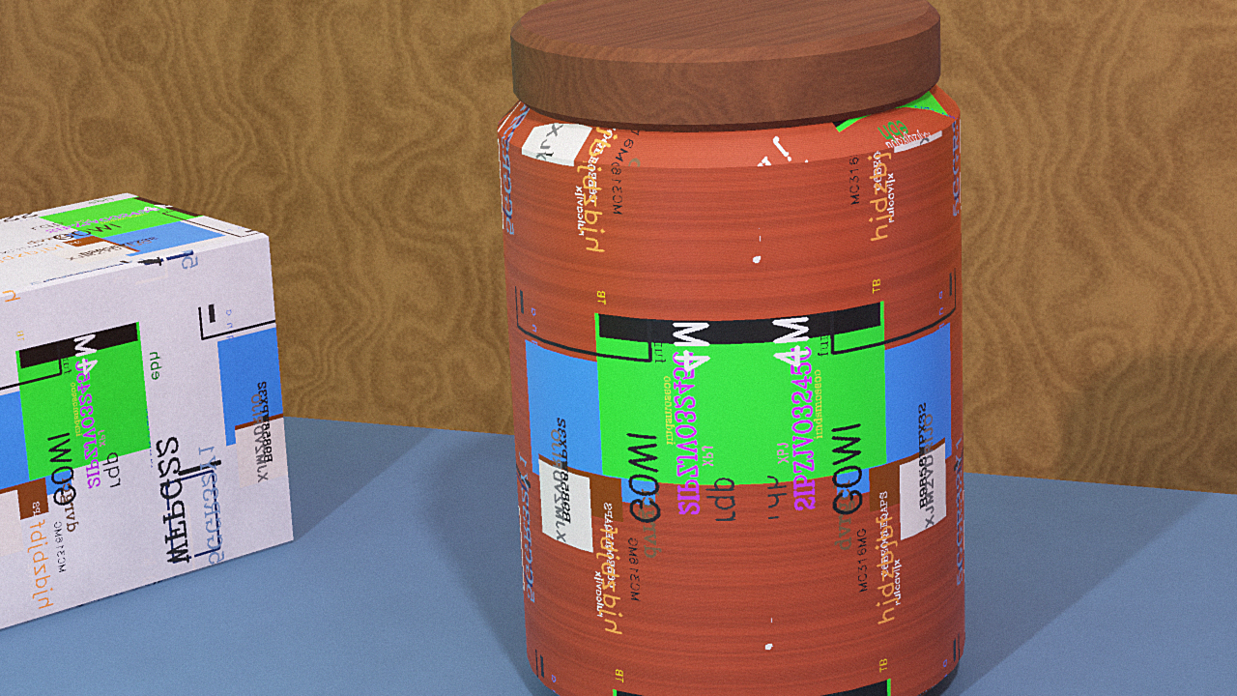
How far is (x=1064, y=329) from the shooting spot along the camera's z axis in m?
0.874

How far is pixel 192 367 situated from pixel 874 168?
0.616 ft

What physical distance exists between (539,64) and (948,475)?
0.110 m

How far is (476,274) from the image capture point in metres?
0.945

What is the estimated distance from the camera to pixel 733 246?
1.621ft

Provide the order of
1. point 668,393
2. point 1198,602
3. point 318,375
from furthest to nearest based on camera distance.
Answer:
point 318,375 > point 1198,602 > point 668,393

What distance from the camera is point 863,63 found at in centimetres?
49.6

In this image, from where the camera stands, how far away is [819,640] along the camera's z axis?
1.697ft

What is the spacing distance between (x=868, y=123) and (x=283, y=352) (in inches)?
20.05

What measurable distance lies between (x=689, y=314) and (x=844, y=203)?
0.034m

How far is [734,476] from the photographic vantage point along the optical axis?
1.661 feet

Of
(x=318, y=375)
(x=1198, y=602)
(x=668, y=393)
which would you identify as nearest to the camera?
(x=668, y=393)

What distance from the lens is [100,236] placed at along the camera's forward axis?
2.063ft

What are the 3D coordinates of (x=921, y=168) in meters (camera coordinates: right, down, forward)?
(0.055, -0.032, 0.507)

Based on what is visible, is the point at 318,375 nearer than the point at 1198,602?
No

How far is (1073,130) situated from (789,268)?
1.243 ft

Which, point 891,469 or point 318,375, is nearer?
point 891,469

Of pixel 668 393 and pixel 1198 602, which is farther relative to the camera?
pixel 1198 602

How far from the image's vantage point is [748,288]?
49.6 centimetres

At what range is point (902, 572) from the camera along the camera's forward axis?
523 millimetres

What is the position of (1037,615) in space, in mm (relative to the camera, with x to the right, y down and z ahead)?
(87, 56, 584)

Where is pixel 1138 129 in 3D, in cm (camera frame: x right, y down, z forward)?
(15.7, -6.6, 84.8)
